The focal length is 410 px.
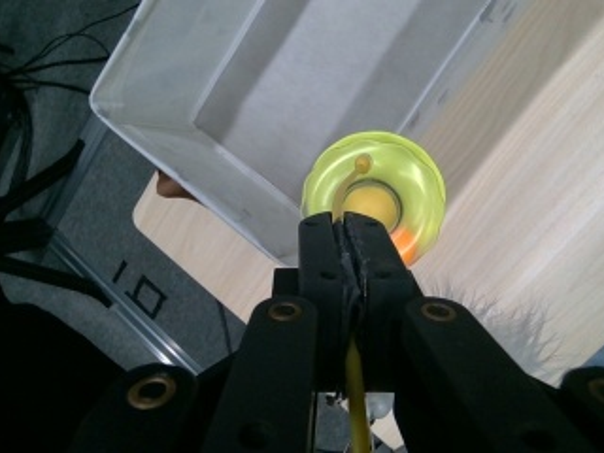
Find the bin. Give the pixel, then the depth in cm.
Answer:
(214, 85), 56.7 cm

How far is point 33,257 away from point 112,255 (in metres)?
0.368

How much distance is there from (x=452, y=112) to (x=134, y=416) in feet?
1.652

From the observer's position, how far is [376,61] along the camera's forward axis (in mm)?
502

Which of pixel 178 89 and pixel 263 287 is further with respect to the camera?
pixel 263 287

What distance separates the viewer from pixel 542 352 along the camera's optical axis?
49.2 cm

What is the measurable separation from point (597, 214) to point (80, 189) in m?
1.488

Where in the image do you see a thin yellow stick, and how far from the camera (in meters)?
[357,387], 0.081 meters

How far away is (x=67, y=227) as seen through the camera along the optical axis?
4.847ft

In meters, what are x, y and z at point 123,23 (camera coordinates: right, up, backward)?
(-0.581, 0.662, -1.327)

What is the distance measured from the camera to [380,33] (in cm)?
49.6

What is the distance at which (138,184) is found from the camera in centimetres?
135.9

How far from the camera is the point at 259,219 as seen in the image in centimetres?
43.0

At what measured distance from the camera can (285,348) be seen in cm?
6.5

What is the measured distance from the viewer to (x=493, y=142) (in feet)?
1.568

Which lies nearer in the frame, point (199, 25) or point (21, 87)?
point (199, 25)

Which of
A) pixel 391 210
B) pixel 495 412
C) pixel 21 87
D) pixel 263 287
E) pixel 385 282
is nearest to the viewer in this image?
pixel 495 412

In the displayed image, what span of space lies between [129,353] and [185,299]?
32.7 cm

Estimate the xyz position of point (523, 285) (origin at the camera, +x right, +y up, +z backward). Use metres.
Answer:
(0.266, -0.071, -0.489)

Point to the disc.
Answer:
(374, 185)
